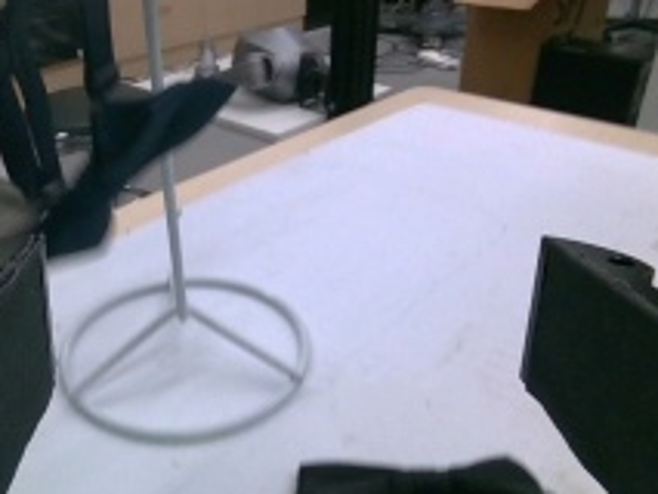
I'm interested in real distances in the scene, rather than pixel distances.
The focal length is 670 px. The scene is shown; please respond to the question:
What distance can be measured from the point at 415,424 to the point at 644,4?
4134 mm

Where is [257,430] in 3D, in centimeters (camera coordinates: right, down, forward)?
(-3.5, 8.8, 31.9)

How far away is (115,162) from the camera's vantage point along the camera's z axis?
22.5cm

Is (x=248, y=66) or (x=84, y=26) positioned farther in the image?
(x=248, y=66)

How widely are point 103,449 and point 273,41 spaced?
2322 millimetres

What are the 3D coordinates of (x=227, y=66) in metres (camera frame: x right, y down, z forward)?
(-0.426, -0.748, 2.740)

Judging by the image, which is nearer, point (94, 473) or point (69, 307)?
point (94, 473)

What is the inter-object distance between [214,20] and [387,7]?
1.052 meters

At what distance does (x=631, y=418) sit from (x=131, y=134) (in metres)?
0.178

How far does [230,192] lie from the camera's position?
53.7 cm

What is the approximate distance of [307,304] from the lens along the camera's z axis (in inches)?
16.21

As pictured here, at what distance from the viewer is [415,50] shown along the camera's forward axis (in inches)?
132.14

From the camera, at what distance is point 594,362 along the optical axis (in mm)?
93

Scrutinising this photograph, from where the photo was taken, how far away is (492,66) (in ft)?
7.840

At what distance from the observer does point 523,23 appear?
224.5 centimetres

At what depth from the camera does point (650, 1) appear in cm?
398.9

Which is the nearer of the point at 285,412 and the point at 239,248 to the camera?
the point at 285,412

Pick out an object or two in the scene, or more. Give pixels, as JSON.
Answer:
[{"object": "white wire rack", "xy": [177, 245]}]
